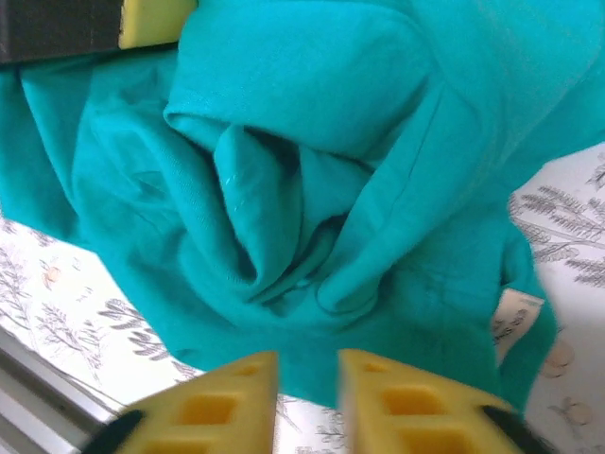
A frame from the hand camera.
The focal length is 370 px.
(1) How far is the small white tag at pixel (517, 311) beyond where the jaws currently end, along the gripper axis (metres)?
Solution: approx. 0.037 metres
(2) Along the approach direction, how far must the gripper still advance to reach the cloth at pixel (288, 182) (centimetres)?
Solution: approx. 4.3 centimetres
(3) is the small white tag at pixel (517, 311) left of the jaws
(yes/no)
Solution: no
